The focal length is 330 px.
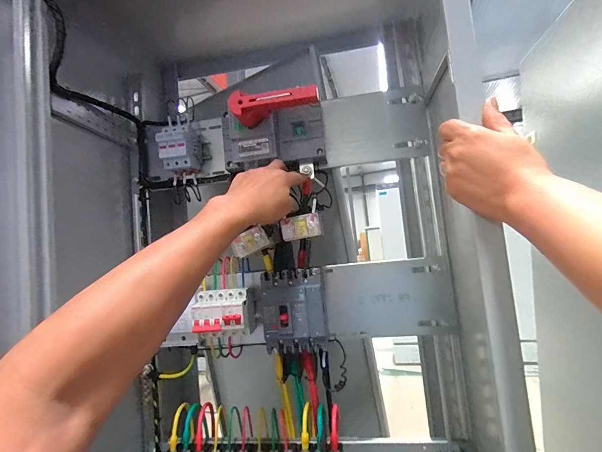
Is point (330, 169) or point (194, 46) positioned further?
point (194, 46)

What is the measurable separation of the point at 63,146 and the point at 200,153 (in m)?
0.212

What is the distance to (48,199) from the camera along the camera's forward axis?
0.470 m

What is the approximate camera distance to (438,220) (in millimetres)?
557

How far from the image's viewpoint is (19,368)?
224mm

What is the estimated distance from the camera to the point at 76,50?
1.659ft

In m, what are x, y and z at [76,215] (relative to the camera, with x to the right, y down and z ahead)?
(-0.364, -0.017, 0.528)

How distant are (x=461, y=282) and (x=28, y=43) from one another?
752mm

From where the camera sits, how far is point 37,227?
458 millimetres

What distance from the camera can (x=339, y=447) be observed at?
538 mm

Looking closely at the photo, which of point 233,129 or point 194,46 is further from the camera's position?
point 194,46

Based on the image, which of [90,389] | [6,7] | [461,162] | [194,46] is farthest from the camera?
[194,46]

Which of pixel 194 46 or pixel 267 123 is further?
pixel 194 46

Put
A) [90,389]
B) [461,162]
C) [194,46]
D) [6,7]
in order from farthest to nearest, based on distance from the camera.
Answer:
[194,46] → [6,7] → [461,162] → [90,389]

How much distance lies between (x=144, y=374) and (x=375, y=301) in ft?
1.454

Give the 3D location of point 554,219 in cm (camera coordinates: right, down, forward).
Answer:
(19.2, -0.5, 24.7)

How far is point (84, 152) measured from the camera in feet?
1.792

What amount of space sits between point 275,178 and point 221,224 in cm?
12.0

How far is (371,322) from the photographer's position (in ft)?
1.855

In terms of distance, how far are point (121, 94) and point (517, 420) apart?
838 mm

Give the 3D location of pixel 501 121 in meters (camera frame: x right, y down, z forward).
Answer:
(0.213, -0.110, 0.344)

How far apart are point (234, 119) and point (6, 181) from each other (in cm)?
31.8

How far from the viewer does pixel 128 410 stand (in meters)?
0.586
